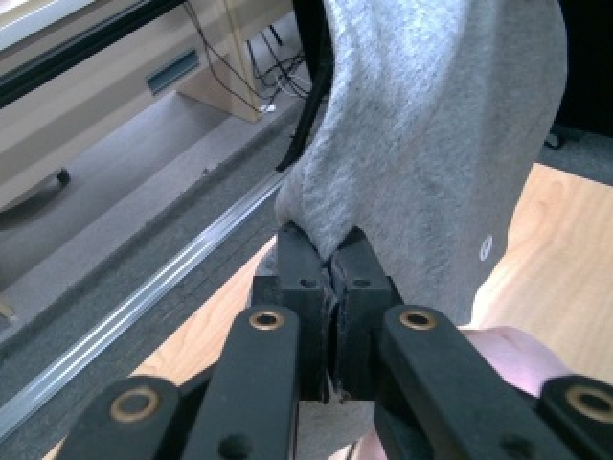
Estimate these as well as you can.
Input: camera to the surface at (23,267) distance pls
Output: 1374 mm, roughly.
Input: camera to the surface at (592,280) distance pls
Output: 442 mm, roughly.
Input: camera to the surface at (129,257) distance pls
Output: 1330 mm, roughly.
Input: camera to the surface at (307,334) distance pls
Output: 82 mm, roughly.
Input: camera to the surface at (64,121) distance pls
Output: 1138 mm, roughly.
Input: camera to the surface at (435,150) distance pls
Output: 141 mm, roughly.
